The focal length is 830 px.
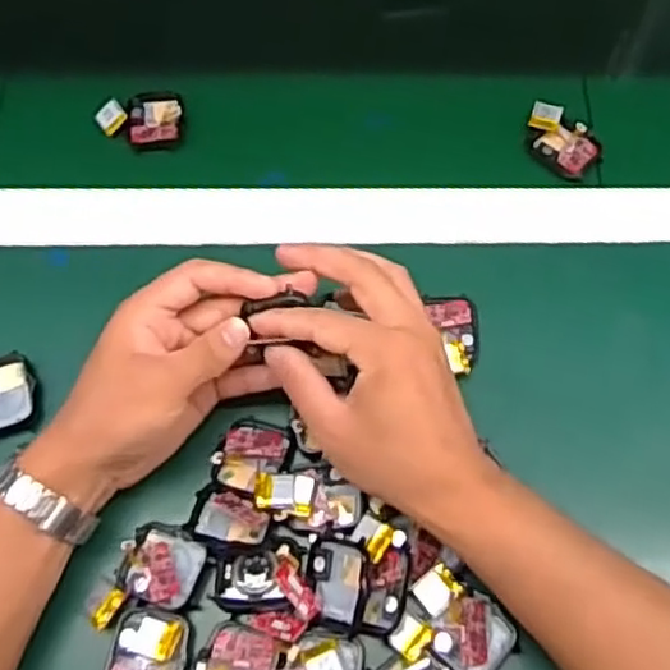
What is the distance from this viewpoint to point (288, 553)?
0.45m

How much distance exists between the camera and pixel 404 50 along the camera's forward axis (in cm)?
128.1

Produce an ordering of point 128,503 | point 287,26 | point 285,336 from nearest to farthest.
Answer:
point 285,336, point 128,503, point 287,26

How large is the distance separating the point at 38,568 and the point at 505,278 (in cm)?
30.0

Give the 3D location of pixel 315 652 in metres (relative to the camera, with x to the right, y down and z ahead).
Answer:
(-0.009, 0.156, 0.426)

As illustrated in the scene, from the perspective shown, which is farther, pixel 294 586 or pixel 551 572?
pixel 294 586

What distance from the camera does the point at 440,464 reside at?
391mm

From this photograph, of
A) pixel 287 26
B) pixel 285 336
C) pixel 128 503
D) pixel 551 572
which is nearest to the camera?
pixel 551 572

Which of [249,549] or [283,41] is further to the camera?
[283,41]

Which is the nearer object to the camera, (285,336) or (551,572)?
(551,572)

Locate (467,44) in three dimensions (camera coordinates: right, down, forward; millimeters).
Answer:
(202, -444, 1234)

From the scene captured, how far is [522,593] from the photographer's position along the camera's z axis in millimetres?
385

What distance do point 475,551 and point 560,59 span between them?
0.96 meters

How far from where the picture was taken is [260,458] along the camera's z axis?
1.521 feet

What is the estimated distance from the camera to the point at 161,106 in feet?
1.85

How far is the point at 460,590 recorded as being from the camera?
43.0 cm

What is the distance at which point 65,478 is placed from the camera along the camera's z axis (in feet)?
1.37

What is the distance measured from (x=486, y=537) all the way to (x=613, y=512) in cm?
11.4

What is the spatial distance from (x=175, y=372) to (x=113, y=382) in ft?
0.10

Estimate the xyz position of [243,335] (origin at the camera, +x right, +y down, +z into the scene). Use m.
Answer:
(-0.046, 0.000, 0.433)

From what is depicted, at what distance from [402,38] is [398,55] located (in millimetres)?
28

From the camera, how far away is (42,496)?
41.6 centimetres

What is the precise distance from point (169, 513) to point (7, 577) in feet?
0.28
